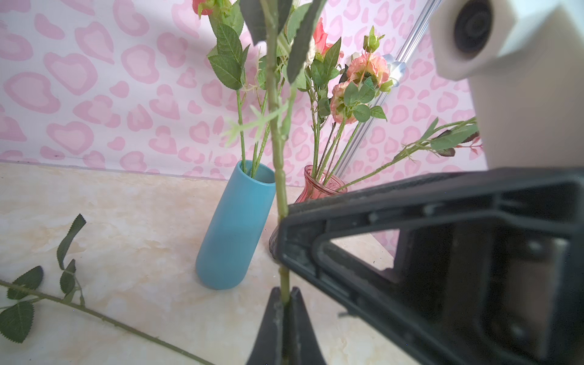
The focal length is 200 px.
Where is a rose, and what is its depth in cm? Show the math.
Pixel: (370, 64)
Edge pixels: (349, 65), (389, 72)
Apparent size = √((389 - 349)² + (72 - 65)²) = 41 px
Real size ≈ 7.6 cm
Distance from the camera = focal length · real size / apparent size = 200 · 7.6 / 41 = 37.1 cm
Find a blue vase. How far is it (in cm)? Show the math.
Pixel: (238, 222)
Edge pixels: (212, 288), (260, 164)
Apparent size = √((260 - 212)² + (288 - 164)²) = 133 px
Real size ≈ 22.0 cm
Distance from the camera = focal length · real size / apparent size = 200 · 22.0 / 133 = 33.1 cm
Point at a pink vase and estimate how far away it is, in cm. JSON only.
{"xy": [315, 190], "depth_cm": 40.4}
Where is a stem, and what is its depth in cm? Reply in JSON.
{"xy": [59, 300], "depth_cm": 26.9}
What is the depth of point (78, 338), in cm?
25.0
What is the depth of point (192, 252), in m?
0.411
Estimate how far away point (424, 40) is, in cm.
74.7
